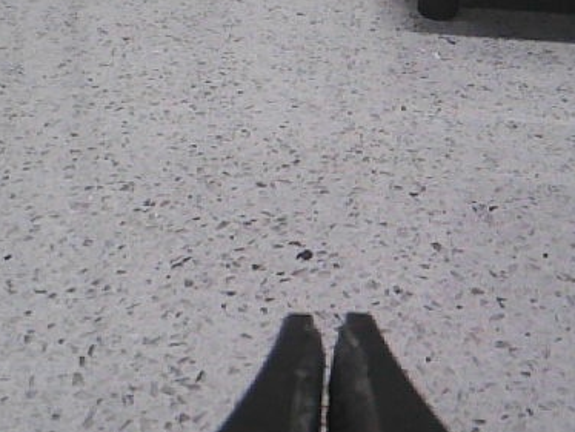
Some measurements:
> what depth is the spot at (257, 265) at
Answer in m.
~0.196 m
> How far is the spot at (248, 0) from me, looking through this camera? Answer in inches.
~12.7 in
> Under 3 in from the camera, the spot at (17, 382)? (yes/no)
No
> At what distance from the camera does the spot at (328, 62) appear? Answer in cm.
~28.1 cm
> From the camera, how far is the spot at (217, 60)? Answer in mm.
~279 mm
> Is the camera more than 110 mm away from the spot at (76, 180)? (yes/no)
Yes
